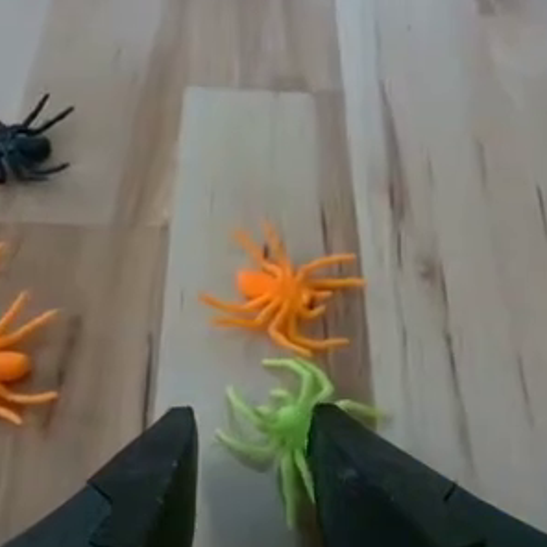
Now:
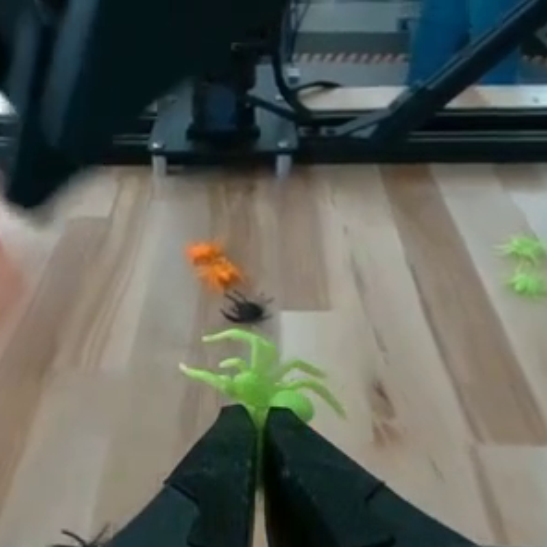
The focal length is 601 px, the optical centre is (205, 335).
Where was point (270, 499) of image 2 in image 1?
on the gripper
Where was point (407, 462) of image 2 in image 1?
[535, 33]
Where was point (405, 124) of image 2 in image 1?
out of view
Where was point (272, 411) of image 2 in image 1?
on the gripper
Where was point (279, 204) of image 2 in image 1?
out of view
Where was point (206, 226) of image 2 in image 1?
out of view
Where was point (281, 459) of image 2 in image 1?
on the gripper
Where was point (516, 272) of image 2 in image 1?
out of view
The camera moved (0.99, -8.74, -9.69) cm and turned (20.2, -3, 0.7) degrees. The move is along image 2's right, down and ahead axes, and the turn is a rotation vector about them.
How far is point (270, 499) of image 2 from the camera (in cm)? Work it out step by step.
In image 1: it moves with the camera, so can't triangulate
Depth ≈ 8.9 cm
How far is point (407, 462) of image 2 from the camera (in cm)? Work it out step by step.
In image 1: (535, 33)
Lens distortion: small
Without the rotation = (535, 33) rotated by (-20.2, 3, -0.7) degrees = (538, 258)
Disparity in y = 258 − 462 = -204 px
Pixels from centre = 258 − 335 = -77 px
Depth = (focal length × move down − pixels from centre × move ahead) / disparity = (601 × (-8.74) − (-77) × (-9.69)) / (-204) = (-5252.74 − 746.13) / (-204) = -5998.87 / (-204) = 29.4 cm
